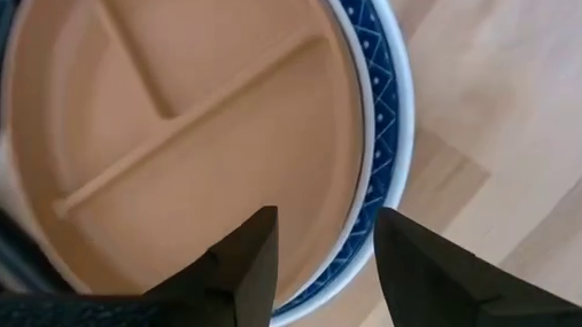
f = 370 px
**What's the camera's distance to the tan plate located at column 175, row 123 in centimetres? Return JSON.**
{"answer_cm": 18.4}

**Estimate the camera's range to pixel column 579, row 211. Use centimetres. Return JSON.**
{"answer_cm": 16.6}

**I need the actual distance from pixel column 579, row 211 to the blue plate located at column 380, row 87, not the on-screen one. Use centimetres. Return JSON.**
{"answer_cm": 10.5}

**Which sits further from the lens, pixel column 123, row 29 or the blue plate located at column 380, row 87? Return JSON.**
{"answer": "pixel column 123, row 29"}

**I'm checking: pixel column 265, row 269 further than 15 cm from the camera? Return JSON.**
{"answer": false}

